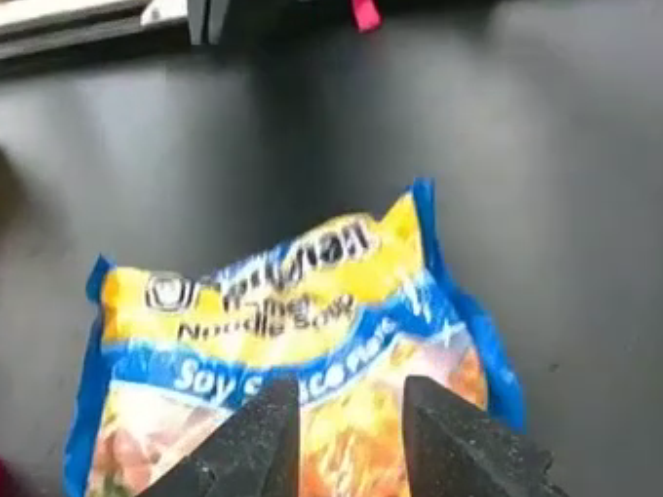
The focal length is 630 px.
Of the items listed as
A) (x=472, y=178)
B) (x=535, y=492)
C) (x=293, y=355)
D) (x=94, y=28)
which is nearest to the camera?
(x=535, y=492)

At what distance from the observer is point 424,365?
0.181m

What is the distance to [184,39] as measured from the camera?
467mm

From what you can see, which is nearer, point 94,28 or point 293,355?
point 293,355

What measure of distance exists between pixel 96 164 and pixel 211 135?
0.072 metres

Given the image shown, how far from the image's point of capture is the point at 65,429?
0.232m

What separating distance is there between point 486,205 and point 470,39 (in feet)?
0.483

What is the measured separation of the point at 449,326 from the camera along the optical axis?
0.188 m

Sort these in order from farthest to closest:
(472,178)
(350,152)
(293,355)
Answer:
1. (350,152)
2. (472,178)
3. (293,355)

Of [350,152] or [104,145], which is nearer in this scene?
[350,152]

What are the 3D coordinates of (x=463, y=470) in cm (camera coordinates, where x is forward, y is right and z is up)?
(7.6, 1.6, -2.7)

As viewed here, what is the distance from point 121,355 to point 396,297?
93 millimetres

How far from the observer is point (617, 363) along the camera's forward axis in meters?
0.208

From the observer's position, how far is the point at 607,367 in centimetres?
20.8

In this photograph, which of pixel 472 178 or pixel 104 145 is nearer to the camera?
pixel 472 178

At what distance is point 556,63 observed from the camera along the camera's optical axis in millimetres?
345

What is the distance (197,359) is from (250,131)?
0.633 feet

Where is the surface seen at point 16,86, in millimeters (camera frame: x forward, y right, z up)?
(481, -243, 125)

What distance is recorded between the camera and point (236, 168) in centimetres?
33.7

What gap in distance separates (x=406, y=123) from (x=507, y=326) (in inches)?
5.61

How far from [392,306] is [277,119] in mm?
197

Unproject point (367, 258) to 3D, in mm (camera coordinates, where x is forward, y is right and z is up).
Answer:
(208, 11, -3)

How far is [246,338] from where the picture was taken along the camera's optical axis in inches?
7.98
